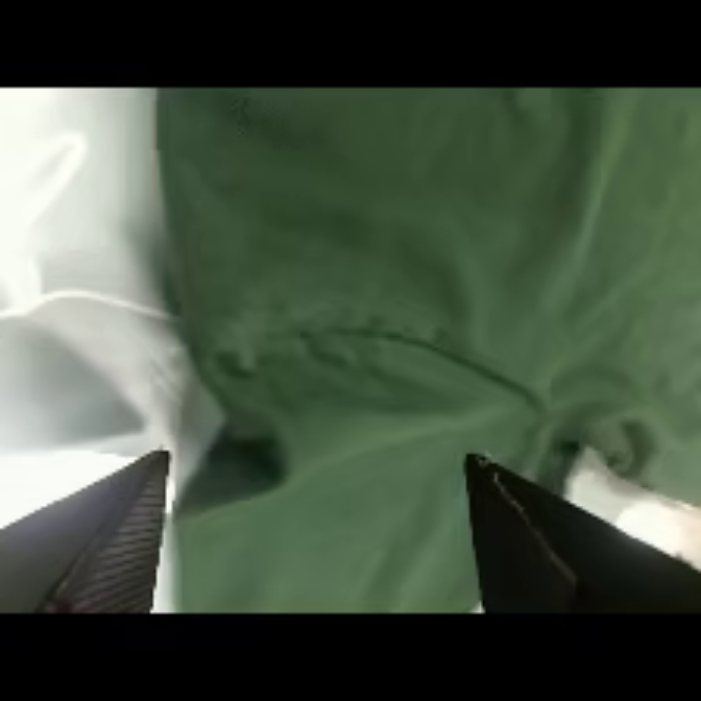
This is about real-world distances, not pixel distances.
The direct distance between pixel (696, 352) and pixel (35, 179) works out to 32 centimetres.
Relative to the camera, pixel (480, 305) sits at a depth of 23 centimetres.
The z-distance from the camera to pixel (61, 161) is 13 centimetres.
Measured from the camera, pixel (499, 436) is 28 centimetres away.
